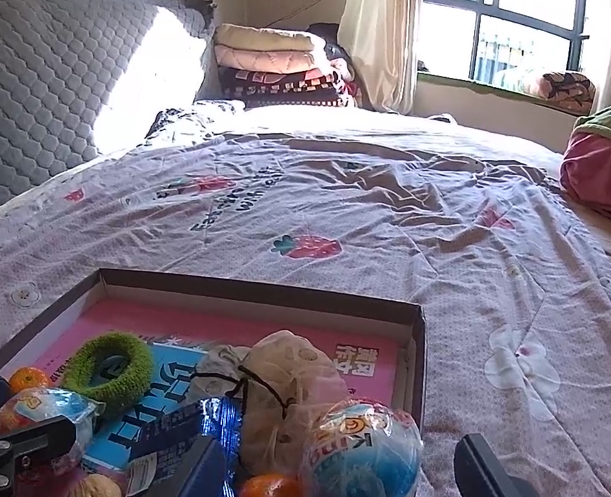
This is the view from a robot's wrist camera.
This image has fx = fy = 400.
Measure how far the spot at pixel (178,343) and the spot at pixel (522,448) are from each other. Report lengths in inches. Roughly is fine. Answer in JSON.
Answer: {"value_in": 10}
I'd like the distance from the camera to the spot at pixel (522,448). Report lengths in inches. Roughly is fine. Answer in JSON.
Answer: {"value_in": 7}
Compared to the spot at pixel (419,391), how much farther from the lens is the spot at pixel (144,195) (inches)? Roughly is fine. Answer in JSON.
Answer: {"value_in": 15}
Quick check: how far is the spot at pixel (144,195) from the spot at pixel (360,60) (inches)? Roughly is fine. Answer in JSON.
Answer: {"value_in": 84}
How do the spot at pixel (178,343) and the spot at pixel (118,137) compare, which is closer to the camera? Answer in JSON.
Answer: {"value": "spot at pixel (178,343)"}
